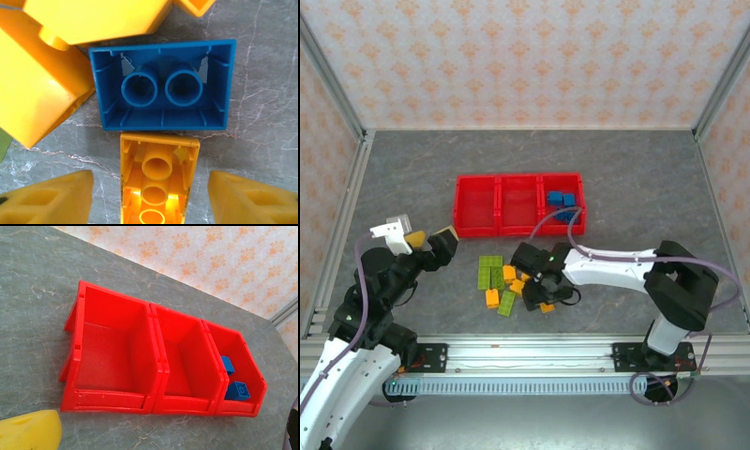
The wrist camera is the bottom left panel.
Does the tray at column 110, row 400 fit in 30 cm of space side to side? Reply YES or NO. YES.
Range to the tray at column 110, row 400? Approximately 11.6 in.
